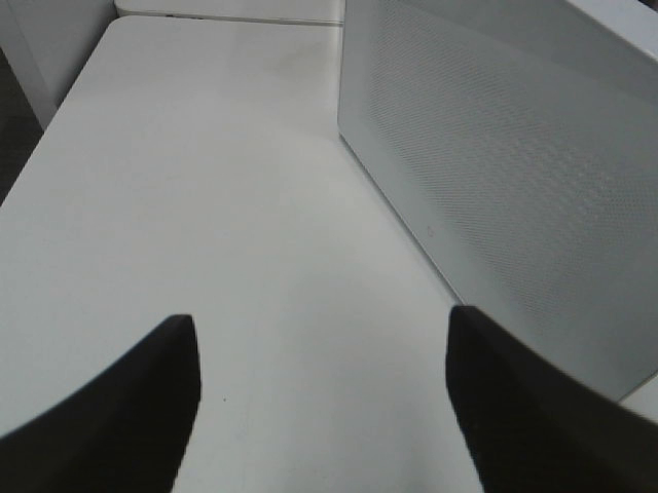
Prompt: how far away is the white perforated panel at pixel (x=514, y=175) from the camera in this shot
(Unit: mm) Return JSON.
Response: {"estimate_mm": 309}

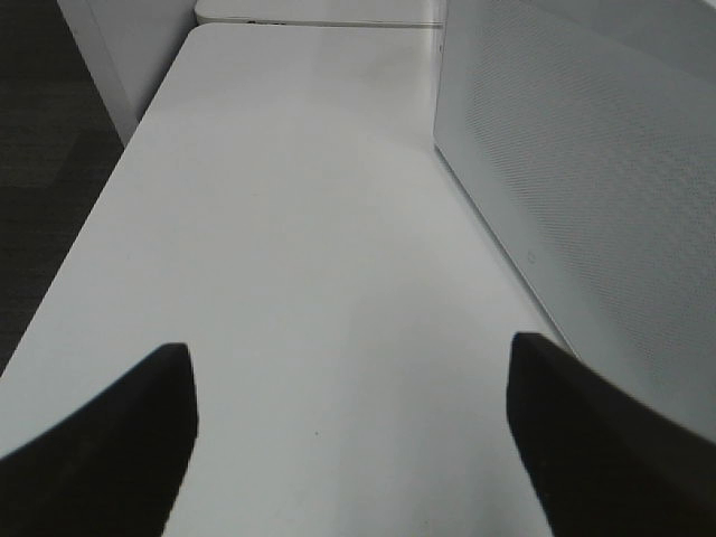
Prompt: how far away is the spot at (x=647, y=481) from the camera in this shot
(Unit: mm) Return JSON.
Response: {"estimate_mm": 70}

